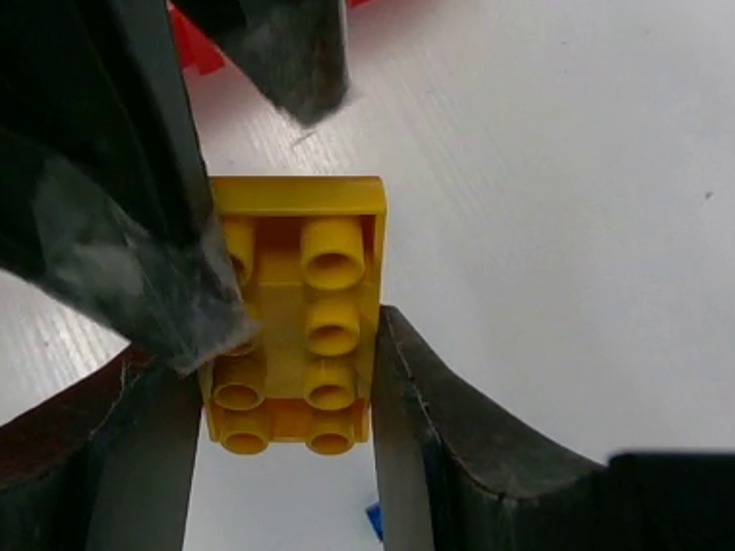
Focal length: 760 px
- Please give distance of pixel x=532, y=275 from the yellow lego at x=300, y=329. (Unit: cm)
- around 28.7cm
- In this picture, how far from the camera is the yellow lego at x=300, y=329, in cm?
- around 12.1cm
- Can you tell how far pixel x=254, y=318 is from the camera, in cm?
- around 11.9cm
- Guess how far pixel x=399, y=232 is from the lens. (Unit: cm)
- around 39.2cm
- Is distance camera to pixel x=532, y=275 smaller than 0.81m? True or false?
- true
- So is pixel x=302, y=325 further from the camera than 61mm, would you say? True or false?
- true
